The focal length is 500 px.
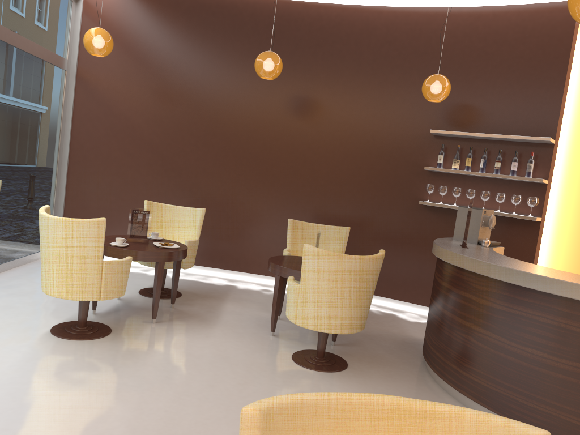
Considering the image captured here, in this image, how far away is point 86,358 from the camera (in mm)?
3689

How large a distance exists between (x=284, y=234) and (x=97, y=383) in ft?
12.5

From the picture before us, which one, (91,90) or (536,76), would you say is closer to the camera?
(536,76)

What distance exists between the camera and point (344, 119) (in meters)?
6.60

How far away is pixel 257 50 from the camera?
672 cm

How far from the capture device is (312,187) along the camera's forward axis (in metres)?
6.74

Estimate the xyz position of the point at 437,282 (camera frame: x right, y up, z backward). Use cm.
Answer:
(126, -55, -430)

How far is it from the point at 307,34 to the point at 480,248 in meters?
3.78

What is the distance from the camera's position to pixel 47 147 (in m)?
6.42

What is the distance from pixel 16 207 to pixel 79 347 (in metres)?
2.77

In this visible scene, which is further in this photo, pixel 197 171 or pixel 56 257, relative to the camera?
pixel 197 171

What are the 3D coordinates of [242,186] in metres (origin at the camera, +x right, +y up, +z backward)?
(-0.65, 0.42, -6.87)

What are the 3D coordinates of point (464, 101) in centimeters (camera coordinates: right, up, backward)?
(211, 140, -609)

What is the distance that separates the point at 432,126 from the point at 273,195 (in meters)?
2.24

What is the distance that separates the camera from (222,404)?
10.7 ft

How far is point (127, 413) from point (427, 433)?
2230 millimetres

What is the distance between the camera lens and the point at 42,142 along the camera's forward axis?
627cm

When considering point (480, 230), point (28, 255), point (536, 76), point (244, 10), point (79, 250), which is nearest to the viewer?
point (79, 250)

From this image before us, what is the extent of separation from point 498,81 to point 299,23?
2.62m

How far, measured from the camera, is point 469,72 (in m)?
6.05

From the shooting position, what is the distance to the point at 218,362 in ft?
12.9

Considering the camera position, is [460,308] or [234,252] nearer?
[460,308]

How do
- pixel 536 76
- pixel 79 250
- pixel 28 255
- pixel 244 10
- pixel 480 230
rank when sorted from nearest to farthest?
pixel 79 250 → pixel 480 230 → pixel 536 76 → pixel 28 255 → pixel 244 10
